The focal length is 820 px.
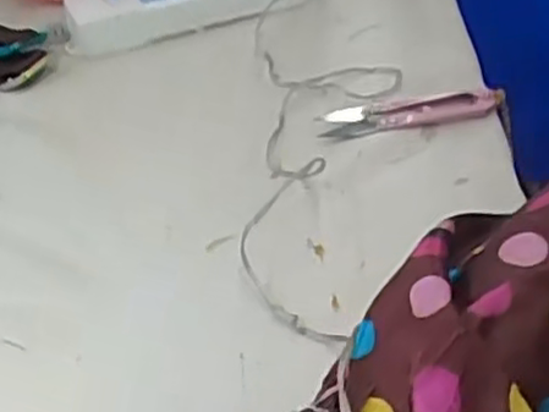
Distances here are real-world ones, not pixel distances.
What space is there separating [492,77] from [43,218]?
107.3cm

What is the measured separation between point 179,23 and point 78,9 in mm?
74

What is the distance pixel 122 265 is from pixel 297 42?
233 millimetres

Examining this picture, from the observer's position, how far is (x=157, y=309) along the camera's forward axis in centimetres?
39.2

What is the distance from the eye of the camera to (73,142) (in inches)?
20.31

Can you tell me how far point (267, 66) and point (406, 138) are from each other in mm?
138

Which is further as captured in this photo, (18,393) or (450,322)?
(18,393)

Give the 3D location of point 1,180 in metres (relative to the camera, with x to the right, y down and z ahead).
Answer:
(-0.162, -0.015, 0.480)

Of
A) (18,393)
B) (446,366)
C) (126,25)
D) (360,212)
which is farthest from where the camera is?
(126,25)

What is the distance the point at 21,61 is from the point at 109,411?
31.5 centimetres

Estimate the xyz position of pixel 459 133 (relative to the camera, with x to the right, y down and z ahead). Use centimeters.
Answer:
(10.5, -4.1, 47.2)

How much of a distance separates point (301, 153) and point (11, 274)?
17.2 centimetres

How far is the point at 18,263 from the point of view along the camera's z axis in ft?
1.39

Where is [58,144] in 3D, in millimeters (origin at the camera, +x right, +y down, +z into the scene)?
(-138, -39, 515)

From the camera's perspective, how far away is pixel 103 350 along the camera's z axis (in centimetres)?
37.3

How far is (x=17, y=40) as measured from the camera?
1.900 ft

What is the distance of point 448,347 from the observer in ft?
0.82

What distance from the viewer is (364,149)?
1.526 ft

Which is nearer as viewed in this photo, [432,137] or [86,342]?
[86,342]

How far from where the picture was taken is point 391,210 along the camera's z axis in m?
0.43

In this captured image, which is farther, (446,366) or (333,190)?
(333,190)

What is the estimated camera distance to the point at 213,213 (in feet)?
1.43

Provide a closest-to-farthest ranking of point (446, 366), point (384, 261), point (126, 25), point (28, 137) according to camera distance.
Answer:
point (446, 366), point (384, 261), point (28, 137), point (126, 25)
